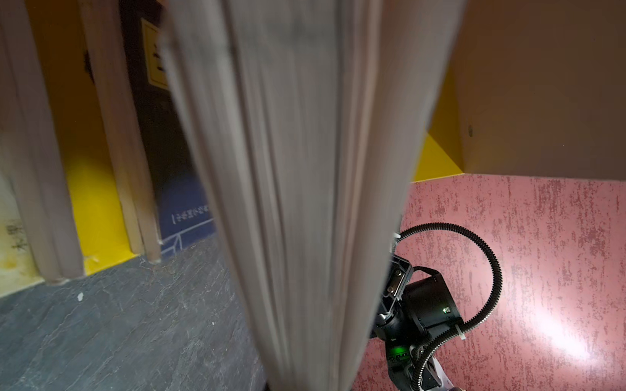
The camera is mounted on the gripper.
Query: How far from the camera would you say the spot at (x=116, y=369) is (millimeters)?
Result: Approximately 282 mm
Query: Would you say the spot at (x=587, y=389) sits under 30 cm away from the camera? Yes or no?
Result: No
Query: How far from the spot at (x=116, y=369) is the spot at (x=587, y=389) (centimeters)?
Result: Approximately 108 cm
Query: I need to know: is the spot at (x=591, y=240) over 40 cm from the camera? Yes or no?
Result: Yes
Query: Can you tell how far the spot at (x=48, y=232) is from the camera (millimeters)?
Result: Approximately 114 mm
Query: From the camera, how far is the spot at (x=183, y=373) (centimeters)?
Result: Approximately 37 cm
